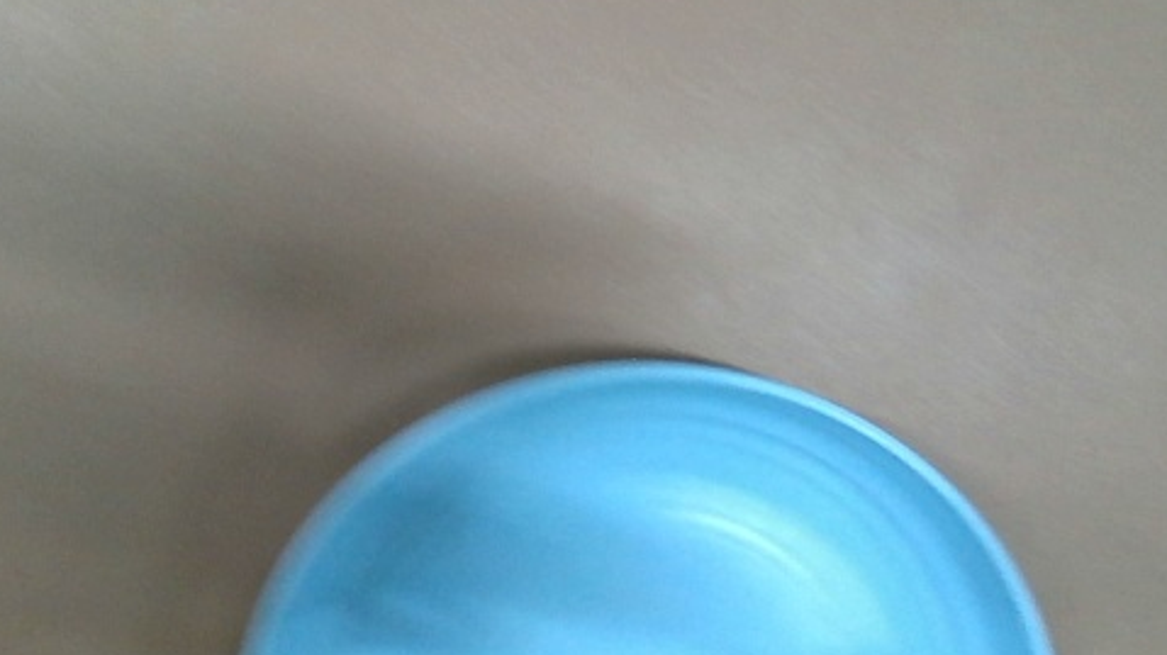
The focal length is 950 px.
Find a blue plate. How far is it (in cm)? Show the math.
Position in the image: (700, 536)
Opposite edges: (267, 595), (1050, 649)
Apparent size = √((1050 − 267)² + (649 − 595)²) = 785 px
True size ≈ 18.2 cm
Distance from the camera = focal length × true size ÷ apparent size = 950 × 18.2 ÷ 785 = 22.0 cm
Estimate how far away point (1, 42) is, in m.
0.22
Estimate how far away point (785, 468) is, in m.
0.23
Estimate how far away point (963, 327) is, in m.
0.23
